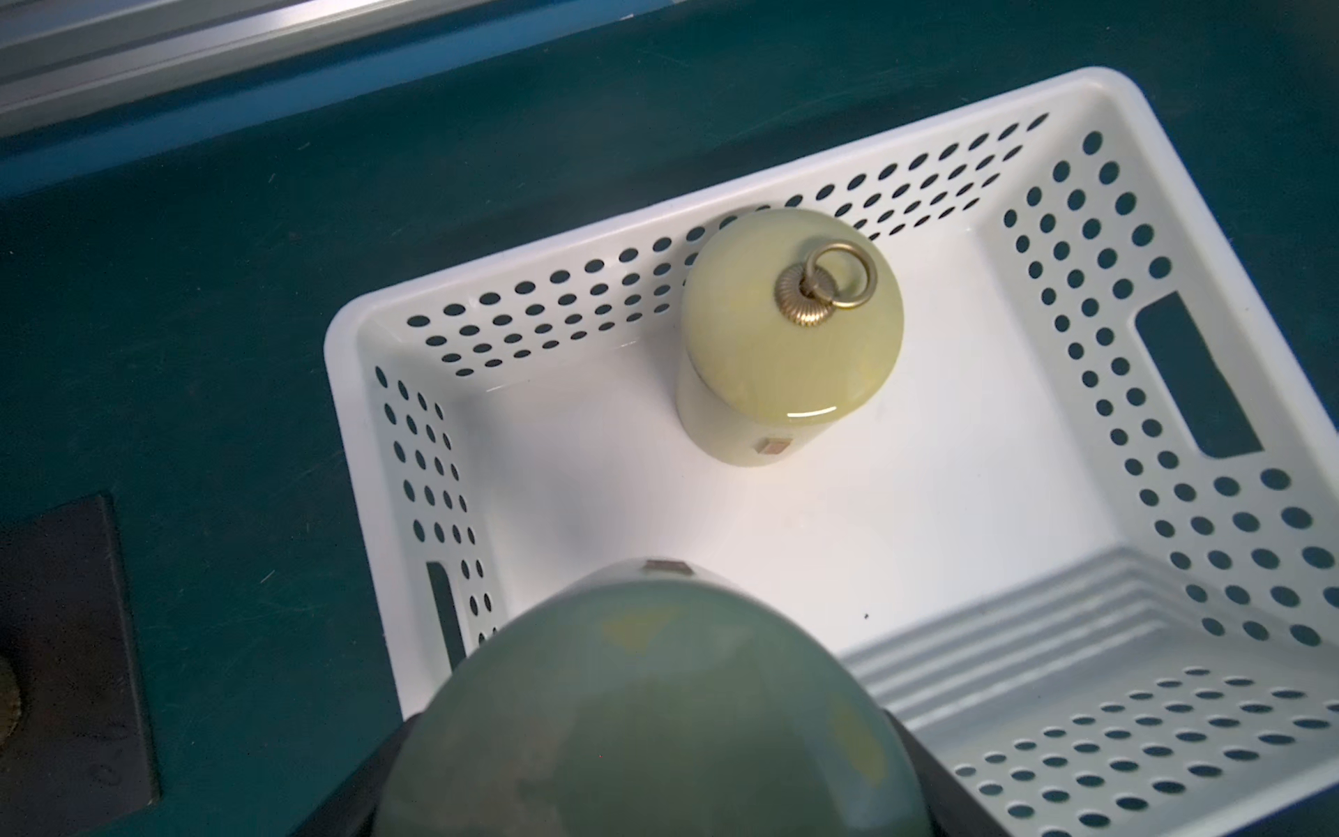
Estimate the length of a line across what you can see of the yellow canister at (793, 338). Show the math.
Real span ≈ 7.6 cm
Edges: (683, 330), (900, 347)
Apparent span = √((900 − 683)² + (347 − 330)²) = 218 px
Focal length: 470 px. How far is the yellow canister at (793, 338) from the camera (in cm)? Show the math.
Distance from the camera = focal length × real span / apparent span = 470 × 7.6 / 218 = 16.4 cm
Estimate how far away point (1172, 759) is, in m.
0.17
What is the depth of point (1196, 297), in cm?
18.6
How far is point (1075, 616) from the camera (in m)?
0.23
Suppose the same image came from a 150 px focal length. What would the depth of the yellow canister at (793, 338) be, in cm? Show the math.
Distance from the camera = focal length × real span / apparent span = 150 × 7.6 / 218 = 5.2 cm
